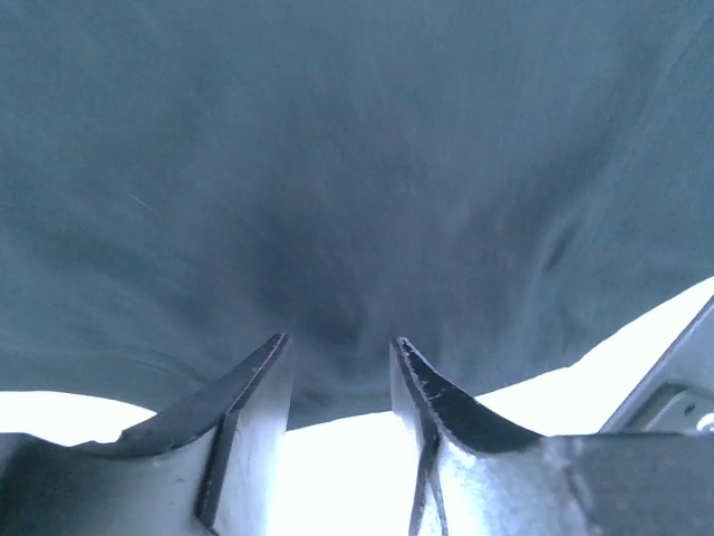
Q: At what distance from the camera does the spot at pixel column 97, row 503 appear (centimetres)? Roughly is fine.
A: 4 cm
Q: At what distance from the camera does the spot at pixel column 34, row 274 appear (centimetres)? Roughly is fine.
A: 15 cm
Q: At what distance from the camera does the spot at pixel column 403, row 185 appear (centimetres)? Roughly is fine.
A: 16 cm
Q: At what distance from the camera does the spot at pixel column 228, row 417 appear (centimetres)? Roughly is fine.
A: 8 cm
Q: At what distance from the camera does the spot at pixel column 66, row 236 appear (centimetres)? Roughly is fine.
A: 15 cm
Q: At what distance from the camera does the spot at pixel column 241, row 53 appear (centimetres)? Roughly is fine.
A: 13 cm
